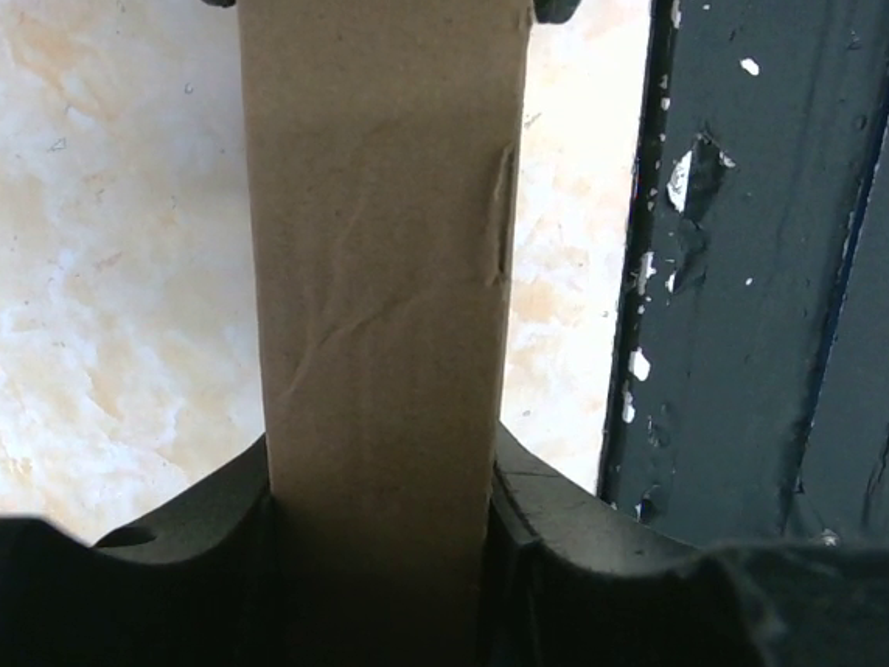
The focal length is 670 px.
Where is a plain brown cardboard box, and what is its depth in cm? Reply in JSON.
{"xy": [384, 31], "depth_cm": 6.9}
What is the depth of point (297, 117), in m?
0.072
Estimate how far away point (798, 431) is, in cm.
22.7
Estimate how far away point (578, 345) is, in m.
0.224
